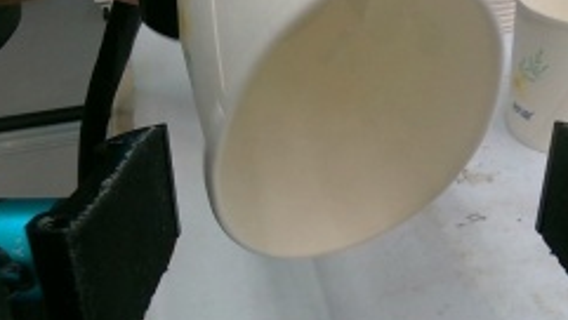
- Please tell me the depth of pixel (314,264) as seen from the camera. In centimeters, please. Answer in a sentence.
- Seen from the camera, pixel (314,264) lies at a depth of 23.6 cm.
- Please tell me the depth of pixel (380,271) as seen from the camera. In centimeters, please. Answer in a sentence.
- Seen from the camera, pixel (380,271) lies at a depth of 22.9 cm.
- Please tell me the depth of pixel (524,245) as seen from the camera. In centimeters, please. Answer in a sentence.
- Seen from the camera, pixel (524,245) lies at a depth of 23.2 cm.
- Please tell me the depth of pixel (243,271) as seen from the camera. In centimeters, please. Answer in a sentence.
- Seen from the camera, pixel (243,271) lies at a depth of 23.7 cm.
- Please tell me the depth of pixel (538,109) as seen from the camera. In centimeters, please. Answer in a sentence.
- Seen from the camera, pixel (538,109) lies at a depth of 26.8 cm.
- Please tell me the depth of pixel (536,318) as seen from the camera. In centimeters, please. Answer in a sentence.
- Seen from the camera, pixel (536,318) lies at a depth of 20.2 cm.
